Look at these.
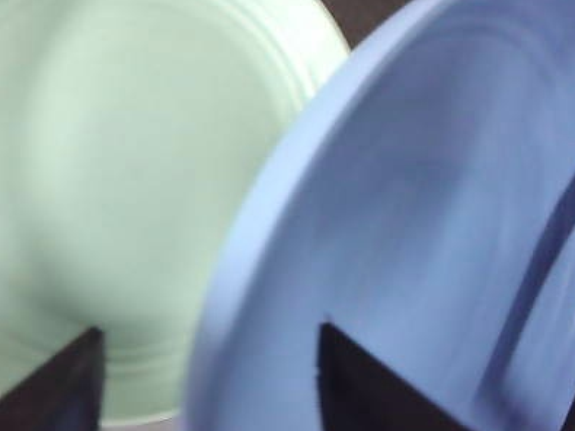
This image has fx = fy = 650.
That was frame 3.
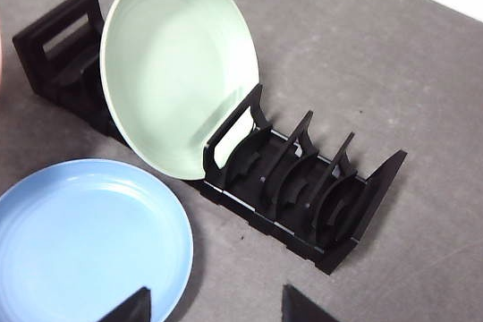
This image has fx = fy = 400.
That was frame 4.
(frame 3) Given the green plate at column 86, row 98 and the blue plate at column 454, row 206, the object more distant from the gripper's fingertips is the green plate.
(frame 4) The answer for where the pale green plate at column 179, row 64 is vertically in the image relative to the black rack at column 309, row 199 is up.
